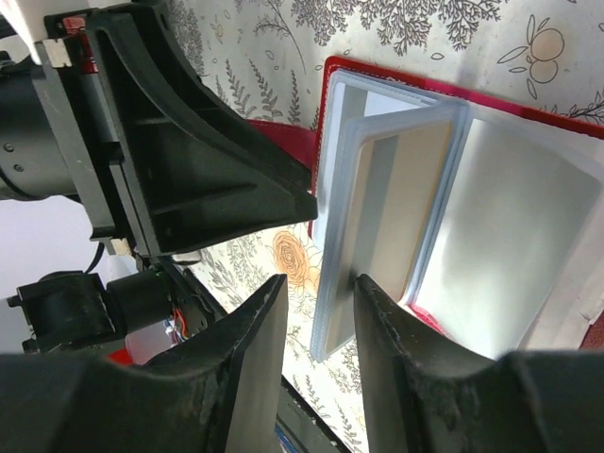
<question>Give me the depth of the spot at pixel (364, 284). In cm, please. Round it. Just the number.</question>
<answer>13</answer>
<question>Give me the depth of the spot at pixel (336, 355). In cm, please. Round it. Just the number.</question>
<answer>27</answer>
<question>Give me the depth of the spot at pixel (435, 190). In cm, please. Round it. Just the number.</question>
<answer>16</answer>
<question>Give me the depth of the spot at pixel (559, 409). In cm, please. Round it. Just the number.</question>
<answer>3</answer>
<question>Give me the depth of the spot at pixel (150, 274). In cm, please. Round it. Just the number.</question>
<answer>47</answer>
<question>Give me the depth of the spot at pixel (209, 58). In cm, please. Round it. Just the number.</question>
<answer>30</answer>
